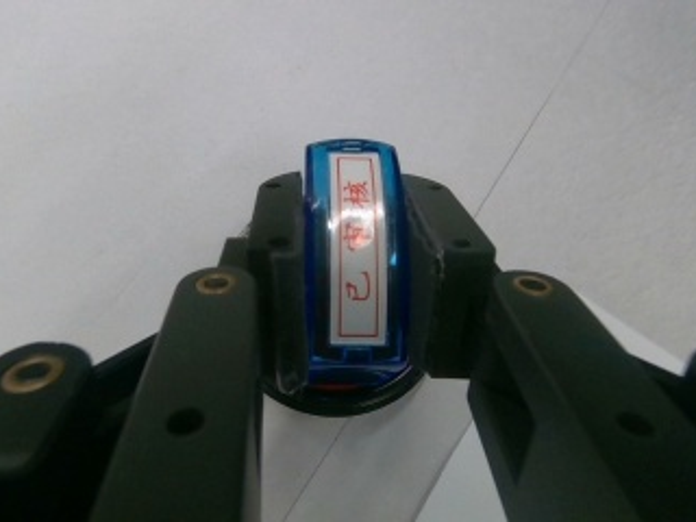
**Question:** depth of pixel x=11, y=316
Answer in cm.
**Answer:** 13.7

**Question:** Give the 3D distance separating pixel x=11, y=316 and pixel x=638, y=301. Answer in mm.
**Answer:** 205

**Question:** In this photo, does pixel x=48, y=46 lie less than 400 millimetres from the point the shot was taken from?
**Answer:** yes

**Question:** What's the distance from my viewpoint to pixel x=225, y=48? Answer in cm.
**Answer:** 17.9

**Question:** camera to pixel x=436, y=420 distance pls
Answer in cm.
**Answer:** 14.5

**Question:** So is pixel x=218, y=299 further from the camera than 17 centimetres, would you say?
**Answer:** no

